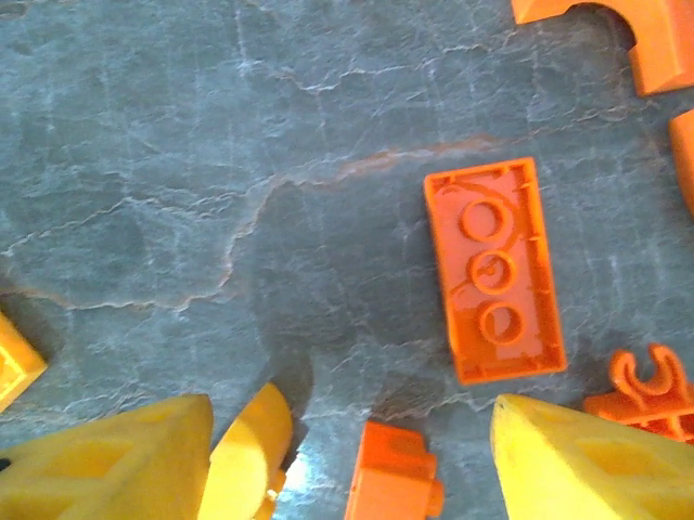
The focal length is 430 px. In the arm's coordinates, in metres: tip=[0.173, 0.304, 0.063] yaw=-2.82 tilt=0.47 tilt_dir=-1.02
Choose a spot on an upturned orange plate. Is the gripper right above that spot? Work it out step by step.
Upturned orange plate: at (493, 272)
Where the gripper would land: (369, 361)
Error right in the picture ≈ 0.040 m
Error up in the picture ≈ 0.030 m
Picture right, in the arm's axes = (cos(yaw), sin(yaw)) = (cos(-2.82), sin(-2.82)) = (-0.949, -0.316)
Picture up, in the arm's axes = (-sin(yaw), cos(yaw)) = (0.316, -0.949)
Move = error right × picture right + error up × picture up = 0.040 × (-0.949, -0.316) + 0.030 × (0.316, -0.949) = (-0.028, -0.041) m
Target = tip + move = (0.173, 0.304) + (-0.028, -0.041) = (0.145, 0.263) m
Distance to move = √((-0.028)² + (-0.041)²) = 0.050 m
Lined up (within 0.02 m)? 0.050 ≥ 0.02, so no
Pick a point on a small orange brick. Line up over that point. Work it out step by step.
Small orange brick: at (396, 477)
Where the gripper would land: (369, 361)
Error right in the picture ≈ 0.009 m
Error up in the picture ≈ -0.023 m
Picture right, in the arm's axes = (cos(yaw), sin(yaw)) = (cos(-2.82), sin(-2.82)) = (-0.949, -0.316)
Picture up, in the arm's axes = (-sin(yaw), cos(yaw)) = (0.316, -0.949)
Move = error right × picture right + error up × picture up = 0.009 × (-0.949, -0.316) + (-0.023) × (0.316, -0.949) = (-0.016, 0.019) m
Target = tip + move = (0.173, 0.304) + (-0.016, 0.019) = (0.157, 0.323) m
Distance to move = √((-0.016)² + 0.019²) = 0.025 m
Lined up before moving (within 0.02 m)? 0.025 ≥ 0.02, so no
